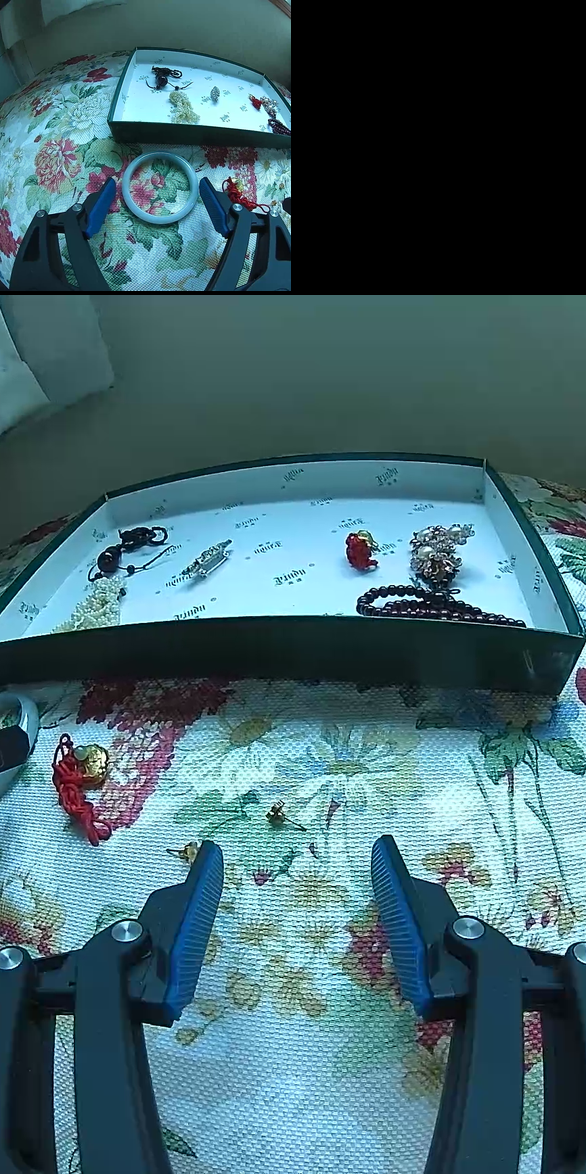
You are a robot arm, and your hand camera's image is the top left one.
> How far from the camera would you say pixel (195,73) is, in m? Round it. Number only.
0.23
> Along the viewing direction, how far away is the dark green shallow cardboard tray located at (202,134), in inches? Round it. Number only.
5
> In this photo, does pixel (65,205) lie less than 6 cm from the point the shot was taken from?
no
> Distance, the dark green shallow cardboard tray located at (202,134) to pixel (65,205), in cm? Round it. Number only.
16
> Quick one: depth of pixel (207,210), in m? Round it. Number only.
0.09
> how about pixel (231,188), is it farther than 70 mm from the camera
yes
